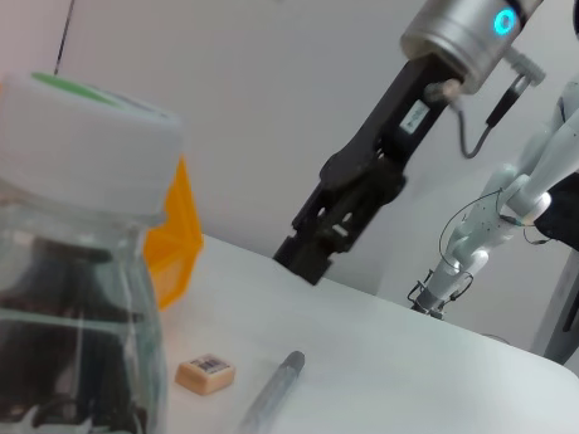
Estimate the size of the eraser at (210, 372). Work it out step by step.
Real size ~ 3.3 cm
Edges: (179, 384), (230, 366)
Apparent size = sqrt((230 - 179)**2 + (384 - 366)**2) = 54 px
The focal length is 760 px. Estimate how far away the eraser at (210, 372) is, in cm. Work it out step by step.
Distance = focal length * real size / apparent size = 760 * 3.3 / 54 = 46.4 cm
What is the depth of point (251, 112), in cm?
80.3
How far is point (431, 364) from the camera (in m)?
0.629
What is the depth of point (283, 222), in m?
0.823
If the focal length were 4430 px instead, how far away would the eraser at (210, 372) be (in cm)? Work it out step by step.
Distance = focal length * real size / apparent size = 4430 * 3.3 / 54 = 270.7 cm
